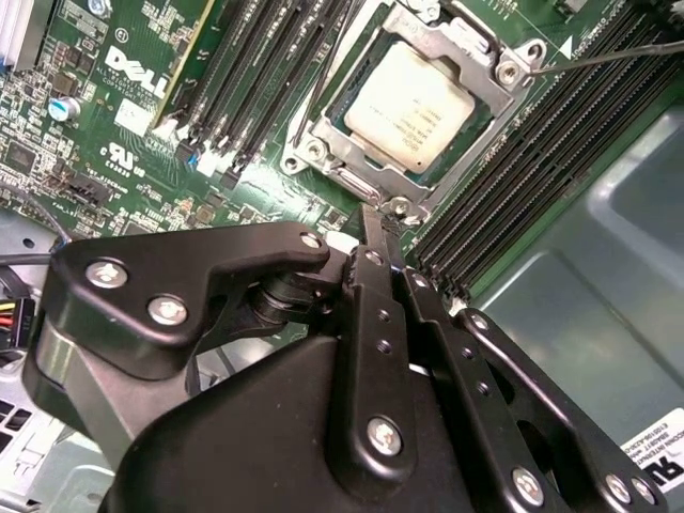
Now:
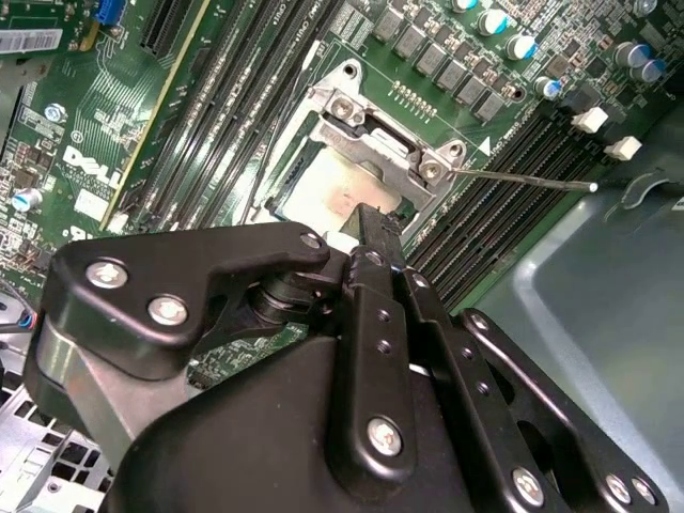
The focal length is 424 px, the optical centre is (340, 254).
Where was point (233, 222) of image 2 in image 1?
[287, 138]
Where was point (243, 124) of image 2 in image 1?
[305, 19]
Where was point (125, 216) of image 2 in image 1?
[174, 121]
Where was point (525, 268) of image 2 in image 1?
[601, 190]
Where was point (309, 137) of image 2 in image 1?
[382, 28]
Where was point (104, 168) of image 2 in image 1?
[149, 73]
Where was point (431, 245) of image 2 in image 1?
[500, 164]
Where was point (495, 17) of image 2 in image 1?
out of view
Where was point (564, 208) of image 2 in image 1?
[646, 123]
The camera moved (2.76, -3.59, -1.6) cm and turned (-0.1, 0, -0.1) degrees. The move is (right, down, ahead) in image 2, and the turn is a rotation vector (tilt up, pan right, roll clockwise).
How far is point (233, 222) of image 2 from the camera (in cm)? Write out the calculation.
In image 1: (287, 138)
Lens distortion: small
Corrected for the turn = (287, 138) rotated by (0.1, 0, 0.1) degrees = (287, 137)
Disparity in y = 137 - 222 = -85 px
Pixels from centre = 137 - 254 = -117 px
Depth = (focal length · move down - pixels from centre · move ahead) / disparity = (424 · (-3.59) - (-117) · (-1.6)) / (-85) = (-1522.16 - 187.2) / (-85) = -1709.36 / (-85) = 20.1 cm
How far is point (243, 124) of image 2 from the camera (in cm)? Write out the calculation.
In image 1: (305, 19)
Lens distortion: small
Corrected for the turn = (305, 19) rotated by (0.1, 0, 0.1) degrees = (305, 18)
Disparity in y = 18 - 124 = -106 px
Pixels from centre = 18 - 254 = -236 px
Depth = (focal length · move down - pixels from centre · move ahead) / disparity = (424 · (-3.59) - (-236) · (-1.6)) / (-106) = (-1522.16 - 377.6) / (-106) = -1899.76 / (-106) = 17.9 cm
